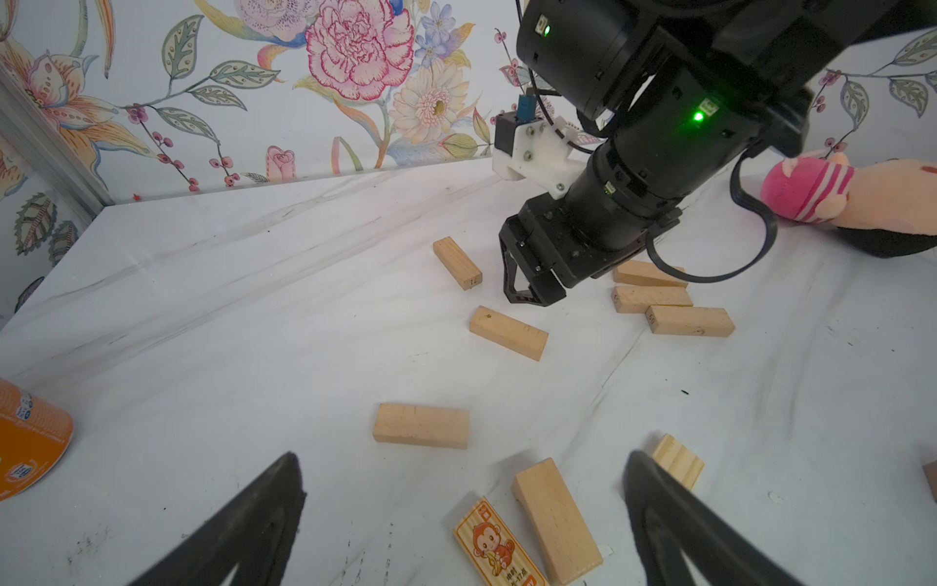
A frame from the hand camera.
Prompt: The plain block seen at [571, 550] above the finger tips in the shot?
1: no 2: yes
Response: 1

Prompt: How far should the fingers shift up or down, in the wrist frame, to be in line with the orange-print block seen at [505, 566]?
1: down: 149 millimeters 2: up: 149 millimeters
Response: 1

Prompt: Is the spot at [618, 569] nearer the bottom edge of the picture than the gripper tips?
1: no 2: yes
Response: 2

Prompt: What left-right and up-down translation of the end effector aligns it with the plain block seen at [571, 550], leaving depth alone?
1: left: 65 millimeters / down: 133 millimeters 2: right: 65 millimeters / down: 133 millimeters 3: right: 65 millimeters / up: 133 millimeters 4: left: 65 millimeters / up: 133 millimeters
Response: 2

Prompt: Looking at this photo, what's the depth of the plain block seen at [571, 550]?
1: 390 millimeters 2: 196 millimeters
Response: 2

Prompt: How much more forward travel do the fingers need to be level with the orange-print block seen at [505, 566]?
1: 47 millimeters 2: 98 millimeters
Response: 1

